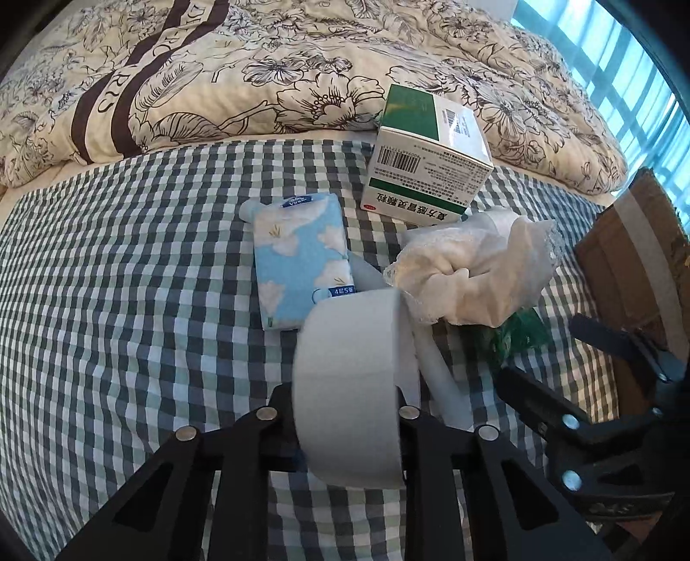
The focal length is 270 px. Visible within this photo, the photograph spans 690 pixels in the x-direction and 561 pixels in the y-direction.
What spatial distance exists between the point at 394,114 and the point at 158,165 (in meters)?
0.22

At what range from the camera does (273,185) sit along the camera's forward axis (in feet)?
0.64

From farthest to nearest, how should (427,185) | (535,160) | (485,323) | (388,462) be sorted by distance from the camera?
(535,160)
(427,185)
(485,323)
(388,462)

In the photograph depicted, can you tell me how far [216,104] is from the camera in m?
0.19

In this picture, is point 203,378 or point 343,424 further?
point 203,378

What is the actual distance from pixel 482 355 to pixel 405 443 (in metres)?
0.11

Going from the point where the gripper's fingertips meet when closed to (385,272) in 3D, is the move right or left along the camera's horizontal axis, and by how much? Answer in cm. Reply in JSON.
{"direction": "right", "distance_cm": 2.7}

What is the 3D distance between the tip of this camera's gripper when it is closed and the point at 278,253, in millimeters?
64

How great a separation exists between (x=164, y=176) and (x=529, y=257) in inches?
11.05

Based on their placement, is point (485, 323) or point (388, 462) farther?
point (485, 323)

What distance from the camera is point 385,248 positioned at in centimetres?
18.0

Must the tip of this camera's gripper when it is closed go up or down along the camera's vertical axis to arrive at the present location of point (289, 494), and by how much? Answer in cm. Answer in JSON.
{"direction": "down", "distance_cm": 6.4}

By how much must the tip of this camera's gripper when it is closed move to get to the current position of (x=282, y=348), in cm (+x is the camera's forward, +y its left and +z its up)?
(1.1, 2.8, 0.6)

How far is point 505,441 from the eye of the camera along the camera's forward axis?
59 mm

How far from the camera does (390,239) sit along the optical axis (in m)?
0.18

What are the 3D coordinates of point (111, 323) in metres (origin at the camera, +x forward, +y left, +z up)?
(0.132, 0.151, -0.018)

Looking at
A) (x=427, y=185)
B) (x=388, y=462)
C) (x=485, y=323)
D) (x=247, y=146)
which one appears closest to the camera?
(x=388, y=462)

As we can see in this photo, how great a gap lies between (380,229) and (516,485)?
0.568 feet

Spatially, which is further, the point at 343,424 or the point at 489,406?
the point at 489,406

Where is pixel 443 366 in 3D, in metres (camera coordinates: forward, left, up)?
(0.140, -0.062, -0.040)

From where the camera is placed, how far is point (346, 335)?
85mm

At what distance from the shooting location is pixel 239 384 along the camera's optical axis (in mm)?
129

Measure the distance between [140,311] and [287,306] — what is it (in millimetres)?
102

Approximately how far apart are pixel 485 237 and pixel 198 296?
167 mm

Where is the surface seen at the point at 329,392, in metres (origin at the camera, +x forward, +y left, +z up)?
(0.077, 0.002, -0.029)

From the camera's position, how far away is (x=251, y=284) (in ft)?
0.51

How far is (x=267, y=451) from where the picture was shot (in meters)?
0.07
